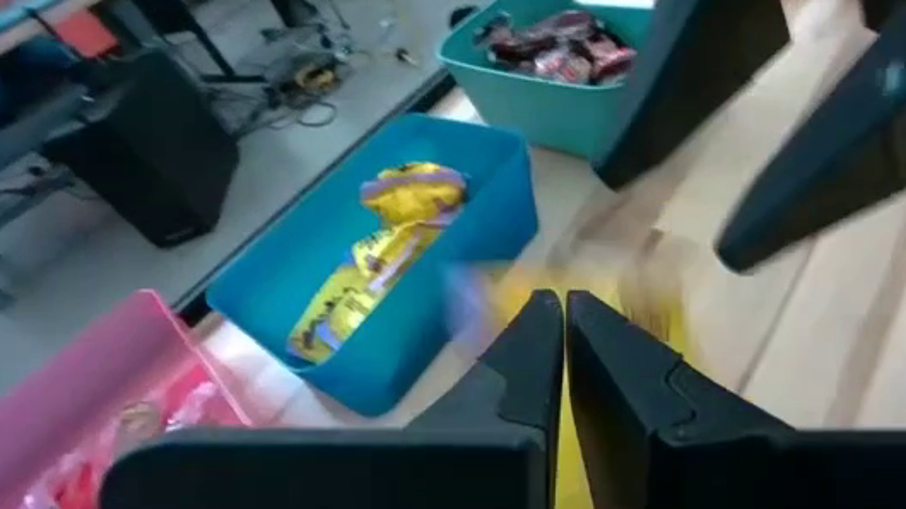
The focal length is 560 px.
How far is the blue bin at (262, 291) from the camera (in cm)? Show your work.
Actual span ~ 19.7 cm
Edge pixels: (288, 364), (481, 127)
Apparent span = sqrt((481 - 288)**2 + (364 - 127)**2) = 306 px
Distance = focal length * actual span / apparent span = 560 * 19.7 / 306 = 36.1 cm
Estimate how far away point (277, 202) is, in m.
2.220
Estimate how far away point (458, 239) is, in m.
0.305
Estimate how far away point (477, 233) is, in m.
0.316
